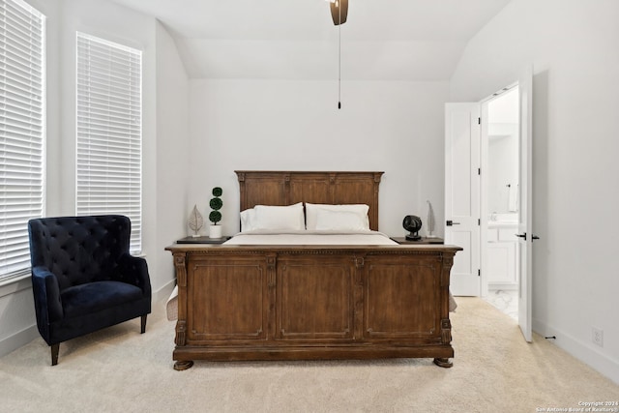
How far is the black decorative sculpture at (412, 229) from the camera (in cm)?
432.4
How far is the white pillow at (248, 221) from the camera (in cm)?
431.2
